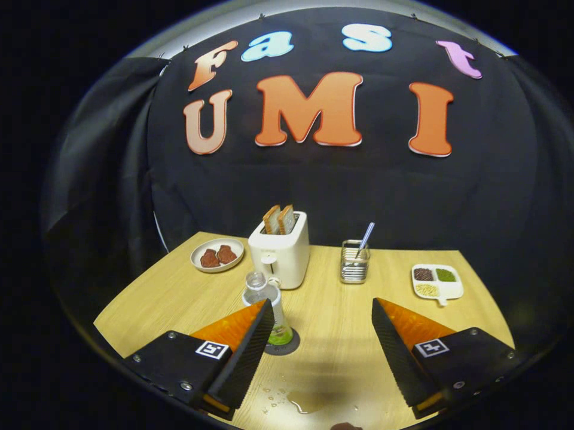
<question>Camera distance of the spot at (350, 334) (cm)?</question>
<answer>29.3 centimetres</answer>
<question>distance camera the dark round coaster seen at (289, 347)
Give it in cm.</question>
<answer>28.0 centimetres</answer>
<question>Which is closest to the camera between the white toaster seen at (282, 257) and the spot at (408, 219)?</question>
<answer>the white toaster seen at (282, 257)</answer>
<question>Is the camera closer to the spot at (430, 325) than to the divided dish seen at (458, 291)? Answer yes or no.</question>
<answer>yes</answer>
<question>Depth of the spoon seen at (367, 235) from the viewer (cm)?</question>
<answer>49.5 centimetres</answer>
